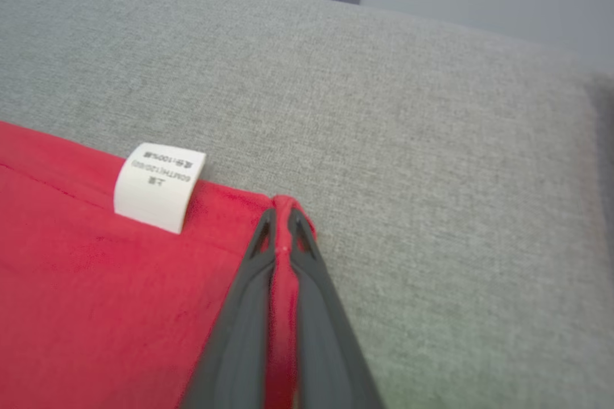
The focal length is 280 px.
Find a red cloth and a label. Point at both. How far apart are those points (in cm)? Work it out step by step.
Red cloth: at (73, 296), depth ≈ 8.8 cm
Label: at (161, 168), depth ≈ 9.9 cm
Offset across the image ≈ 4.9 cm
Depth offset = 9.9 - 8.8 = 1.1 cm
Distance = sqrt(offset across the image^2 + depth offset^2) = sqrt(4.9^2 + 1.1^2) = 5.0 cm
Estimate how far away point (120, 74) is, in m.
0.141
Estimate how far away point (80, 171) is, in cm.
10.9
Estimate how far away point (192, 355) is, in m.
0.082
